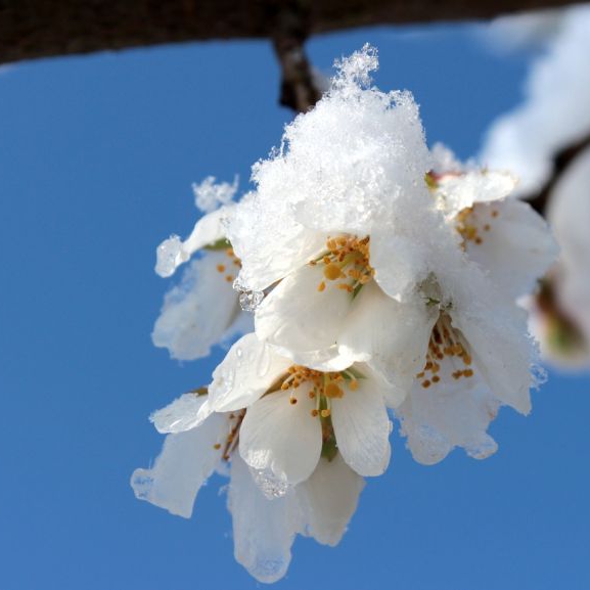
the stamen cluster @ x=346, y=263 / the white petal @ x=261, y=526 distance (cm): 4
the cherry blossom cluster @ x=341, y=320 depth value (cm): 14
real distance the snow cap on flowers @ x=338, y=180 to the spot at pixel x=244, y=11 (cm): 4
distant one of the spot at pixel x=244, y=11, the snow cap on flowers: spot at pixel x=244, y=11
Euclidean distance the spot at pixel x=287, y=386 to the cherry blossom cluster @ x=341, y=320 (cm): 1
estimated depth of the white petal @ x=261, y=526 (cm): 15
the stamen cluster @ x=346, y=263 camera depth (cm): 14
